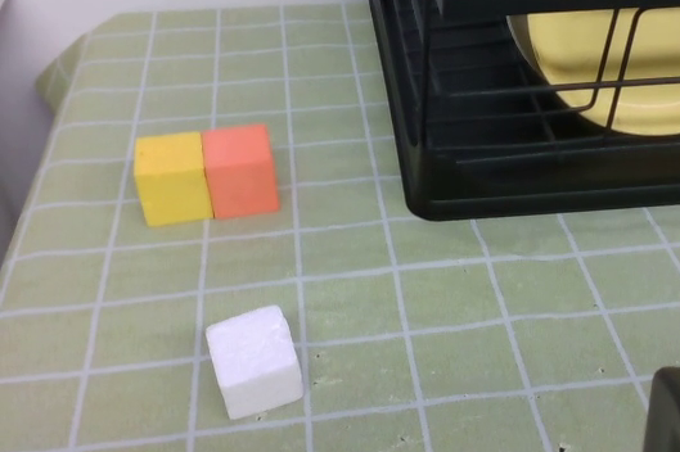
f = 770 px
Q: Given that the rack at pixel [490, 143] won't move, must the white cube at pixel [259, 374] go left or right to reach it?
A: Right.
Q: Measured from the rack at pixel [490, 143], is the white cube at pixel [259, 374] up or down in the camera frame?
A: Down.
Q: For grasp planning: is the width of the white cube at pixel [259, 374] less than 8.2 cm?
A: Yes.
